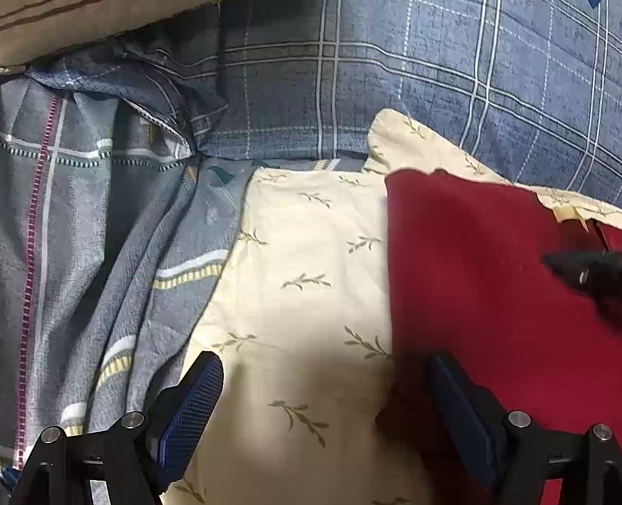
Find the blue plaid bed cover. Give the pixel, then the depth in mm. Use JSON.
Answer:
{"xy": [423, 45], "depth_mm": 230}

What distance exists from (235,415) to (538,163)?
0.341m

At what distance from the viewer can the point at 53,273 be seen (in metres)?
0.146

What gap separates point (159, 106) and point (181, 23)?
8.8 cm

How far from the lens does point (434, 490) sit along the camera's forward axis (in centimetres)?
9.1

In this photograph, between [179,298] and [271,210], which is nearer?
[179,298]

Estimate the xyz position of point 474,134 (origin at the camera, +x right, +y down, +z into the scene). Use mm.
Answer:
(151, -113, 259)

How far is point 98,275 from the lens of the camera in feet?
0.534

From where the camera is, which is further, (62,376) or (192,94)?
(192,94)

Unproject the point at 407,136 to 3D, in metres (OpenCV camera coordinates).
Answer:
(0.082, -0.100, 0.253)

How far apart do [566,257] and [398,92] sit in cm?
19.9

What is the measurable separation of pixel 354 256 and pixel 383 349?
0.209ft

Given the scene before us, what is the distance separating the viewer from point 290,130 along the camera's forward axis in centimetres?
29.5

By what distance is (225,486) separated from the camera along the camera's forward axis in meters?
0.096

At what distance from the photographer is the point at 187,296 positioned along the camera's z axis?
16.5cm

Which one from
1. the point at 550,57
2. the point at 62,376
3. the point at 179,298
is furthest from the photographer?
the point at 550,57

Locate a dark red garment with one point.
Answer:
(501,289)

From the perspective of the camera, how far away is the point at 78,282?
0.153 meters

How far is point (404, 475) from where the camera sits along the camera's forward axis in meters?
0.097
